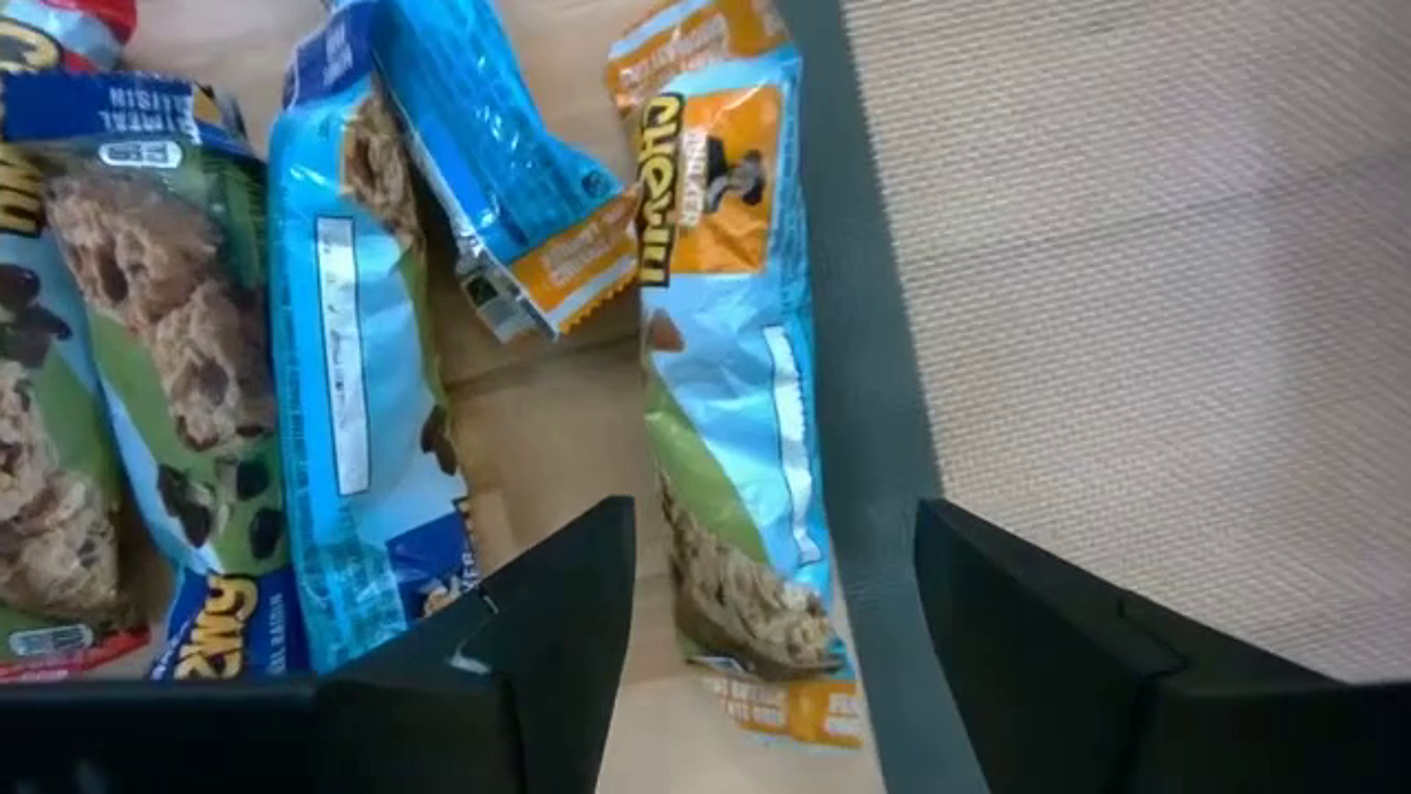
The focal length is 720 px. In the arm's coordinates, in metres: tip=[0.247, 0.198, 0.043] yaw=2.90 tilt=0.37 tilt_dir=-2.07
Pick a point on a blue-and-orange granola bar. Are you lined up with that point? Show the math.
Blue-and-orange granola bar: pixel (739, 378)
Going straight down, the gripper lands at: (762, 514)
Error right in the image ~ -0.004 m
Error up in the image ~ 0.024 m
Image right, in the arm's axes = (cos(yaw), sin(yaw)) = (cos(2.90), sin(2.90)) = (-0.971, 0.239)
Image up, in the arm's axes = (-sin(yaw), cos(yaw)) = (-0.239, -0.971)
Move = error right * image right + error up * image up = -0.004 * (-0.971, 0.239) + 0.024 * (-0.239, -0.971) = (-0.002, -0.024) m
Target = tip + move = (0.247, 0.198) + (-0.002, -0.024) = (0.245, 0.174) m
Distance to move = sqrt((-0.002)**2 + (-0.024)**2) = 0.024 m
Lined up (within 0.02 m)? 0.024 >= 0.02, so no
